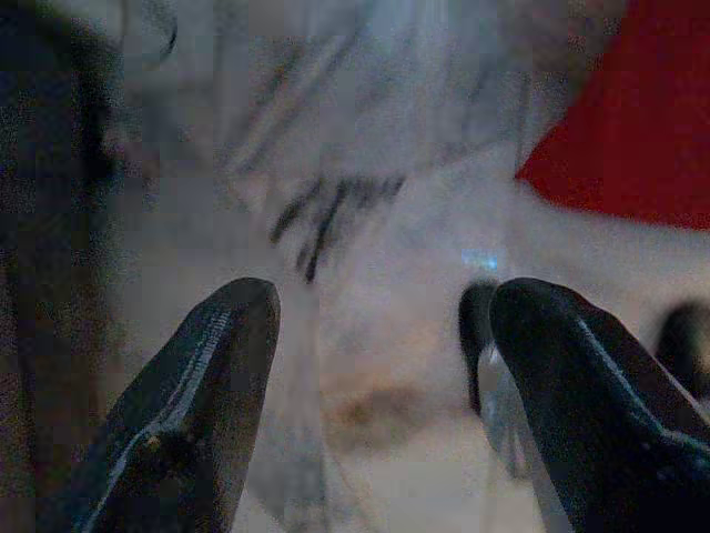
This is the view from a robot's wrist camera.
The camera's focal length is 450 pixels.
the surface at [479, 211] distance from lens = 62.3 cm
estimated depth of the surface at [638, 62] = 35.3 cm
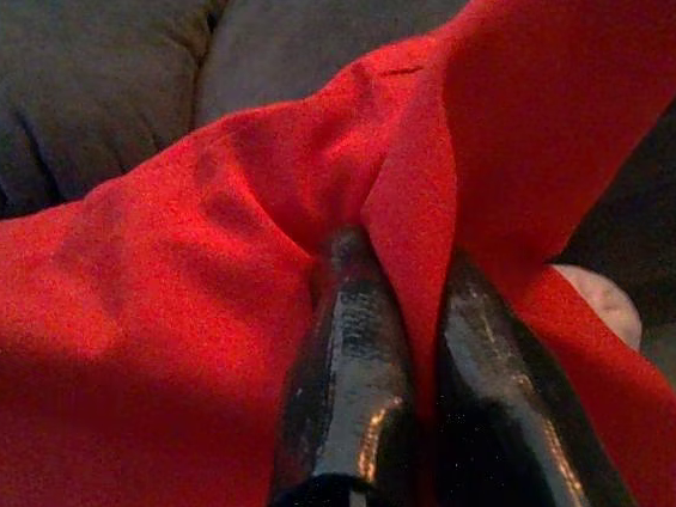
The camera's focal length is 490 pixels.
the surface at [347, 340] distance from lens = 5.9 cm
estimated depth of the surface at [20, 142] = 24.1 cm
